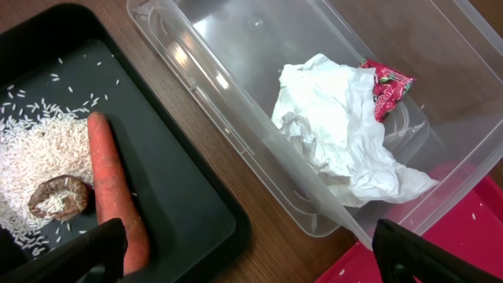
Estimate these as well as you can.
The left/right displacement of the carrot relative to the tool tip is 11.8 centimetres to the left.
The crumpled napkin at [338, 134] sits 14.4 centimetres from the gripper's fingertips.
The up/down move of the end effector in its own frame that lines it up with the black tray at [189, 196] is 8.6 centimetres down.
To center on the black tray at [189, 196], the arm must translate left.
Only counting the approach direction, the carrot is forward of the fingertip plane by 10.9 centimetres.
